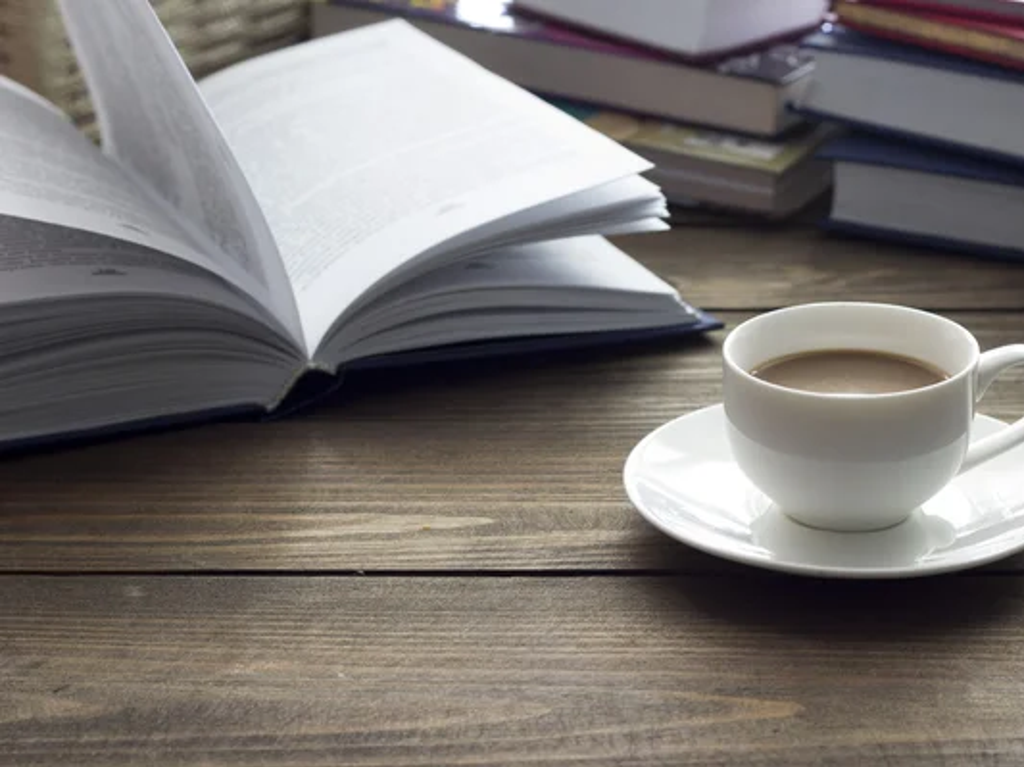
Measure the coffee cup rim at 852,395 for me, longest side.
3.3 in.
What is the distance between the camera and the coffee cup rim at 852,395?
31.5 in.
